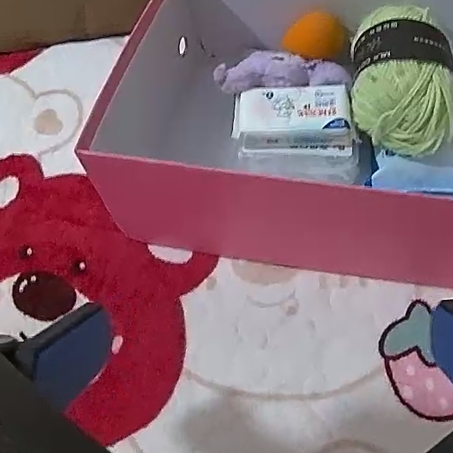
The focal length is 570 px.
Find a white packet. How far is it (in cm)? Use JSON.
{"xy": [295, 114], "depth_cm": 40.0}
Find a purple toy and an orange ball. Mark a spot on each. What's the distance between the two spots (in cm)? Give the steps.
Purple toy: at (272, 71), depth ≈ 42.3 cm
Orange ball: at (315, 31), depth ≈ 44.1 cm
Offset in the image plane ≈ 5.0 cm
Depth offset = 44.1 − 42.3 = 1.8 cm
Straight-line distance = √(offset in the image plane² + depth offset²) = √(5.0² + 1.8²) = 5.3 cm
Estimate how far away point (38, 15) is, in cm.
52.4
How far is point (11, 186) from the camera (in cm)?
45.9
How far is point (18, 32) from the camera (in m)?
0.536
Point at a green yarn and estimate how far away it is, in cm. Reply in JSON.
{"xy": [404, 91], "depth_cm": 36.6}
